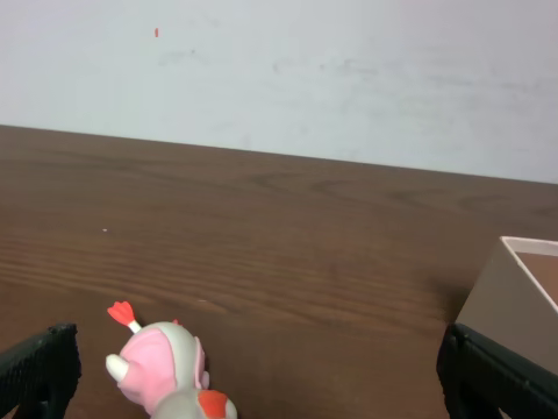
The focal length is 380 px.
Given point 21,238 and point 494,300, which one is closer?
point 494,300

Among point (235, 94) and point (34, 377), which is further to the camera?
point (235, 94)

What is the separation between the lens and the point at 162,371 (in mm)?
215

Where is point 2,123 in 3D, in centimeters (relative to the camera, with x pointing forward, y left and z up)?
(59.8, 46.3, 14.3)

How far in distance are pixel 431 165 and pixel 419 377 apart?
403 mm

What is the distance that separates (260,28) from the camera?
51.8 cm

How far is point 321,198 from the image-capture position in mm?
505

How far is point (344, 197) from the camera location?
515 mm

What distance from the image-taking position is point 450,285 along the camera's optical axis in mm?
386

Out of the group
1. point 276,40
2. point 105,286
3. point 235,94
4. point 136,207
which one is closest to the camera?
point 105,286

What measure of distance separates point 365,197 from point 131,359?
1.247 feet

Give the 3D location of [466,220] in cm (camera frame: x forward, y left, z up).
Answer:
(50.0, -24.0, -1.4)

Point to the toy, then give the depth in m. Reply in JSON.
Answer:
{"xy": [164, 371], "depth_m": 0.215}

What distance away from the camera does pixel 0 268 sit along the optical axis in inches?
12.88

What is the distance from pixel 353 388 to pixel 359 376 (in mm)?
12

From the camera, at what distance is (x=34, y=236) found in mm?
371

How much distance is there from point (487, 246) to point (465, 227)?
38mm

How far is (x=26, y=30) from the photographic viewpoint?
20.65 inches
